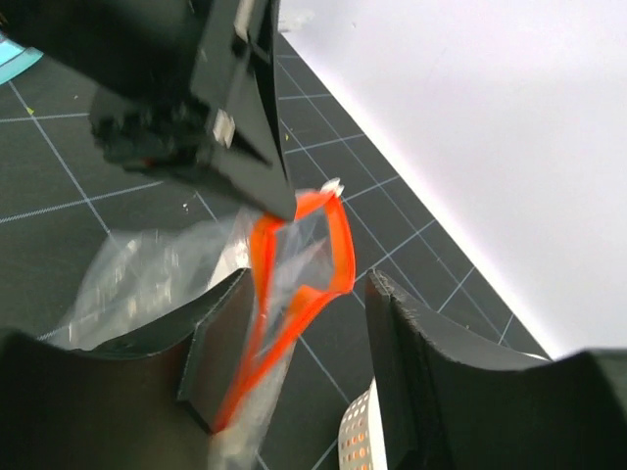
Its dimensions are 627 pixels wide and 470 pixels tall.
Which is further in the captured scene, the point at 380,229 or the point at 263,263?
the point at 380,229

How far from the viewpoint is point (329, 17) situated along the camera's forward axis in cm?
72.6

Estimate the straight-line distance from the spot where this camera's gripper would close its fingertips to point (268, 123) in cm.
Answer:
8.3

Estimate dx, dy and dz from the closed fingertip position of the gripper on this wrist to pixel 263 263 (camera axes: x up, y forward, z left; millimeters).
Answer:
(4, 34, 22)

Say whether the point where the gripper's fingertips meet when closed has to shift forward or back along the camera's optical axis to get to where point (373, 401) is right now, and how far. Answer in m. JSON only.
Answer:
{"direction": "forward", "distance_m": 0.149}

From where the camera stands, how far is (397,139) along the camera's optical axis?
718 mm

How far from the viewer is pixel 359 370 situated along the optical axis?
418 mm

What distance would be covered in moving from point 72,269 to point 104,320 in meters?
0.051

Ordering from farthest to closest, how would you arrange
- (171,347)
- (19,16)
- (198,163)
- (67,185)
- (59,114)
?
(59,114) → (67,185) → (198,163) → (19,16) → (171,347)

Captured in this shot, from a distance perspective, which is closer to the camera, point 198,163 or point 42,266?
point 198,163

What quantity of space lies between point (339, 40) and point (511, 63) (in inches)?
12.35

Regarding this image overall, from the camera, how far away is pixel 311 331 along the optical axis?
412 mm

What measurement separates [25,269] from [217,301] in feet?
0.900

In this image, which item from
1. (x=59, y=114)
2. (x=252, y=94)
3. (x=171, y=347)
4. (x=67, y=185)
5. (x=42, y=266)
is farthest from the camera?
(x=59, y=114)

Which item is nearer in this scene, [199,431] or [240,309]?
[199,431]

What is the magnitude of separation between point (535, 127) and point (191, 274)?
0.547 meters

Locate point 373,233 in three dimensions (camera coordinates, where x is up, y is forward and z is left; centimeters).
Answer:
(0.1, 57.0, -8.7)

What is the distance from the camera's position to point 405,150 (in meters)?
0.715

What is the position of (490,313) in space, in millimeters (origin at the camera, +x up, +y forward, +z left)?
(-130, 627, -288)

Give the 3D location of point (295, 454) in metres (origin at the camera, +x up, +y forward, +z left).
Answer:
(-0.192, 0.331, 0.017)

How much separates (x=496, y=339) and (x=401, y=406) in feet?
1.895

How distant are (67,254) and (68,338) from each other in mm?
73

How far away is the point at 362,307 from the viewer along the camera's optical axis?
47.4 centimetres

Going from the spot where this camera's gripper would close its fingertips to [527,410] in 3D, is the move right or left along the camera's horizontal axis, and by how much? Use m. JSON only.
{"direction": "right", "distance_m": 0.028}

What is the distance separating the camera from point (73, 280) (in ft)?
1.017

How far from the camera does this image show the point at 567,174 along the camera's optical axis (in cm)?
58.0

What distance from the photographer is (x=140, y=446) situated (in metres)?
0.063
